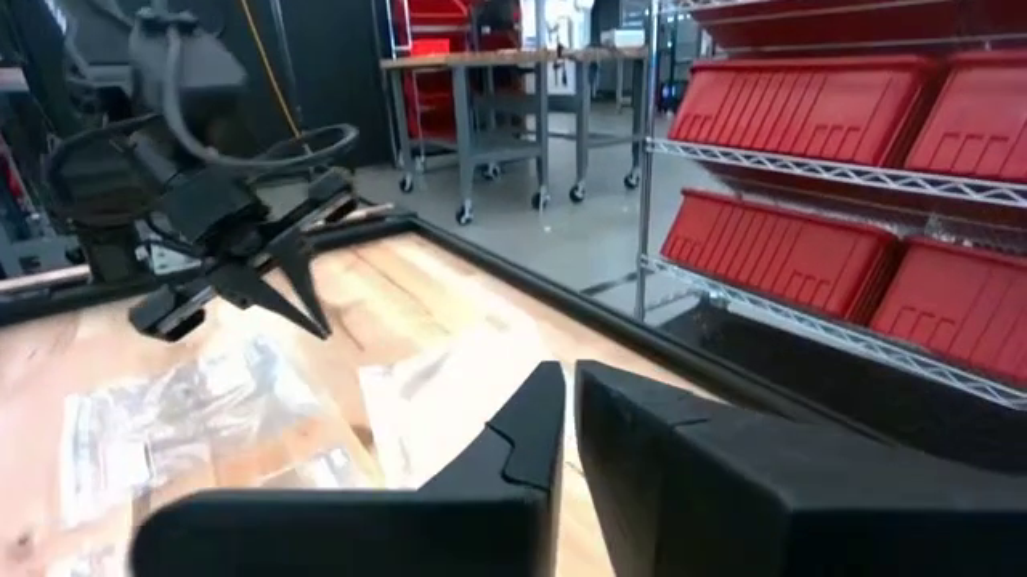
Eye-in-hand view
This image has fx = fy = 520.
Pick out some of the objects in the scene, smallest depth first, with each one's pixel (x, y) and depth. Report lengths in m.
clear plastic bag: [122, 441]; 0.360 m
clear plastic bag: [424, 409]; 0.376 m
workbench with wheels: [434, 330]; 0.488 m
metal wire shelf: [1000, 194]; 0.804 m
red plastic bin: [976, 125]; 0.853 m
red plastic bin: [966, 305]; 0.943 m
red plastic bin: [848, 109]; 1.010 m
metal wire shelf: [878, 350]; 1.024 m
red plastic bin: [840, 270]; 1.120 m
workbench with wheels: [478, 143]; 3.699 m
red plastic bin: [419, 47]; 3.774 m

